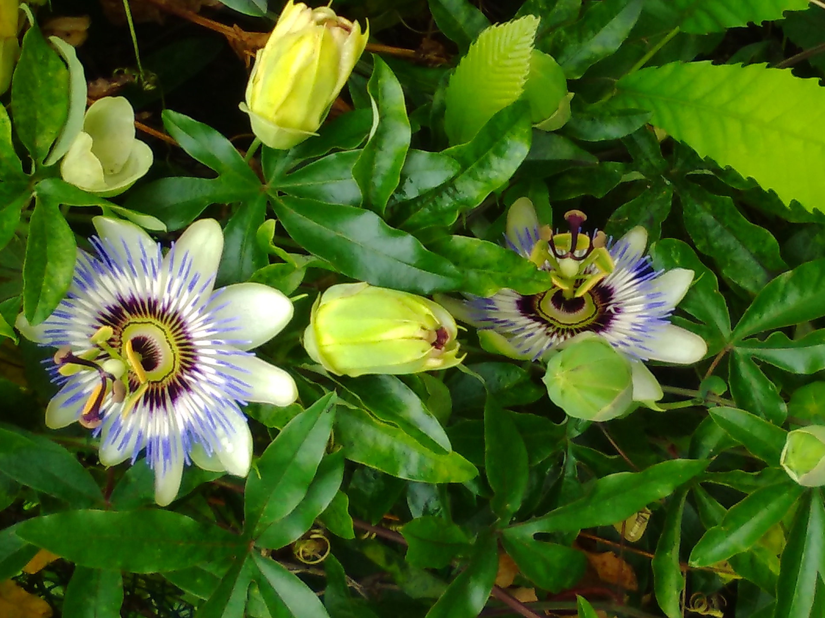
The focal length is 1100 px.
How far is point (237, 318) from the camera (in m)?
0.32
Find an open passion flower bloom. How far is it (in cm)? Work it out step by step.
Location: (162, 353)
Edge pixels: (99, 217), (219, 470)
Span in pixels = sqrt((219 - 99)**2 + (470 - 217)**2) = 280 px
Physical span ~ 8.3 cm
Depth = focal length * physical span / span in pixels = 1100 * 8.3 / 280 = 32.6 cm
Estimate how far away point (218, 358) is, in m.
0.33
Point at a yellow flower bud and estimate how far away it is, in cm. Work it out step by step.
Location: (379, 332)
Edge pixels: (306, 327), (457, 340)
Span in pixels = sqrt((457 - 306)**2 + (340 - 327)**2) = 152 px
Physical span ~ 4.1 cm
Depth = focal length * physical span / span in pixels = 1100 * 4.1 / 152 = 29.7 cm
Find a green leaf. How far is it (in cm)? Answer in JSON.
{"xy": [802, 134], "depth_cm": 36.4}
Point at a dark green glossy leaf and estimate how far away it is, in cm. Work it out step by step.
Location: (130, 539)
Edge pixels: (18, 532), (242, 546)
Span in pixels = sqrt((242 - 18)**2 + (546 - 532)**2) = 224 px
Physical span ~ 6.5 cm
Depth = focal length * physical span / span in pixels = 1100 * 6.5 / 224 = 31.9 cm
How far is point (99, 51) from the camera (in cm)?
40.1
